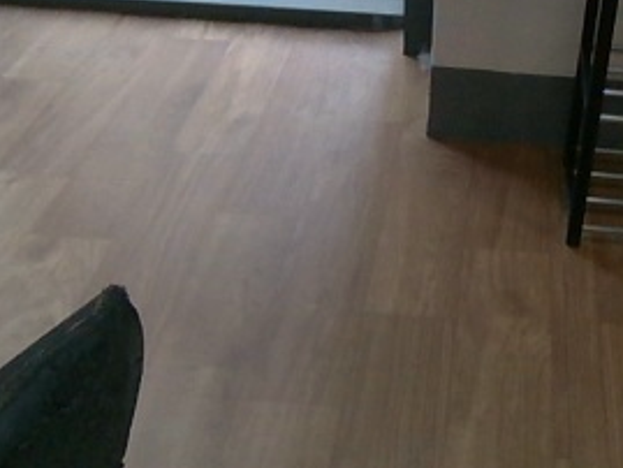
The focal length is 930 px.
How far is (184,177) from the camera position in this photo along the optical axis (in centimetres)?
120.0

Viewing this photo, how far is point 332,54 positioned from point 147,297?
22.94 inches

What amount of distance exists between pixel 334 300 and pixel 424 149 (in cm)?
30.8

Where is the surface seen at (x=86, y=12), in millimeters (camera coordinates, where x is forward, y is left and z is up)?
(1612, 383, 382)

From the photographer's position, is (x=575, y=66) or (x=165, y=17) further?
(x=165, y=17)

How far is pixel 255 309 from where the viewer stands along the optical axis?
99.3 centimetres

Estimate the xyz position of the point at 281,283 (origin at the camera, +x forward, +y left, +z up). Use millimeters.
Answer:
(1024, 30, -52)

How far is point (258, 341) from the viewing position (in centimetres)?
95.6

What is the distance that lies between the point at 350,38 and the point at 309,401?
76.0 centimetres

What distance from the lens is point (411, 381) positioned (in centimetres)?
90.2

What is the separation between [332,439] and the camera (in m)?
0.856

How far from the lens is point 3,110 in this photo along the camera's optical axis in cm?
136.5

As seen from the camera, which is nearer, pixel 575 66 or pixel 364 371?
pixel 364 371

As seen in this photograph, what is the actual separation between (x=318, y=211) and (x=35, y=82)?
21.65 inches

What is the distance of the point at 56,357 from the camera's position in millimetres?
90

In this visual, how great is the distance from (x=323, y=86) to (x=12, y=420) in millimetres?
1300

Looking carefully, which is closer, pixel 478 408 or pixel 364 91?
pixel 478 408

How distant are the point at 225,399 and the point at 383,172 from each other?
0.399m

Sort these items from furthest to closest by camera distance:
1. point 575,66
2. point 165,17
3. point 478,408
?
1. point 165,17
2. point 575,66
3. point 478,408

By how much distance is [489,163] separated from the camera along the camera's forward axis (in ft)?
3.872

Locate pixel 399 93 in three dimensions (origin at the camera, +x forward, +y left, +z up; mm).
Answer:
(1339, -130, 205)

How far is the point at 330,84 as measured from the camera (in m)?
1.367

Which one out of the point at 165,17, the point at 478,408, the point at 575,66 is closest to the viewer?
the point at 478,408
